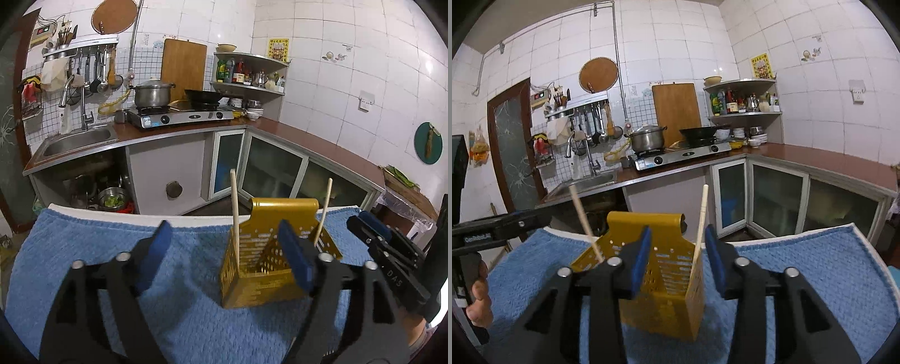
distance from camera to the surface at [628, 92]: 135cm
the surface at [816, 144] camera depth: 106cm
the surface at [558, 145] depth (from camera): 125cm
depth of the surface at [701, 98]: 158cm
